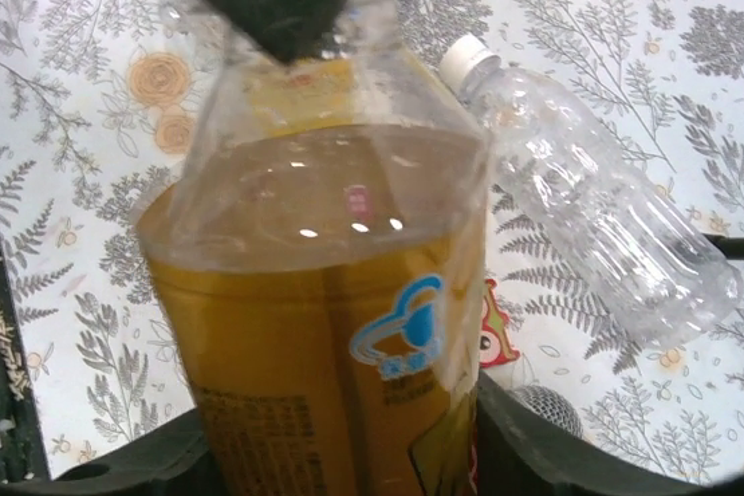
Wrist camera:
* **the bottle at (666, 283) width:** 6 centimeters
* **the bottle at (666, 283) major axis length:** 21 centimeters
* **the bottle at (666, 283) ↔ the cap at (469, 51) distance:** 17 centimeters
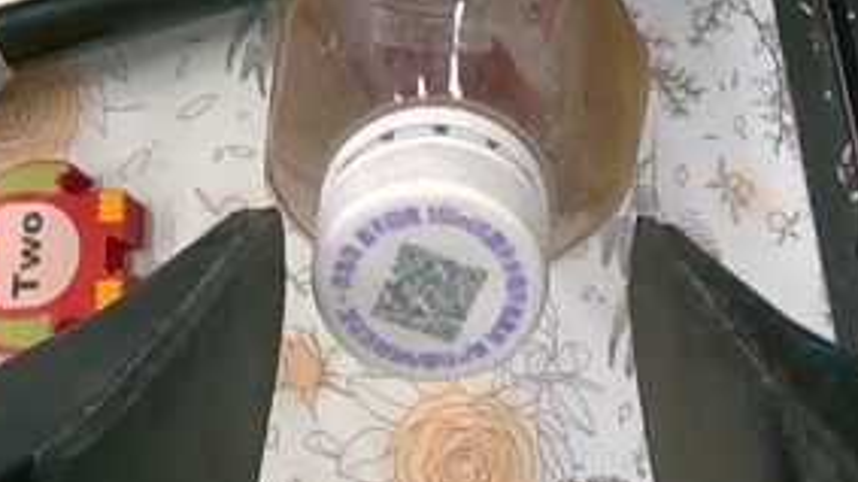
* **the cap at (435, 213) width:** 3 centimeters
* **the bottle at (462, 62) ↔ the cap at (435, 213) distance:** 3 centimeters
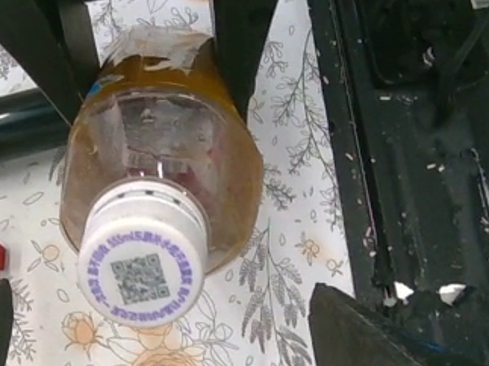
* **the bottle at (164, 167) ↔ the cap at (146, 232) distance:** 3 centimeters
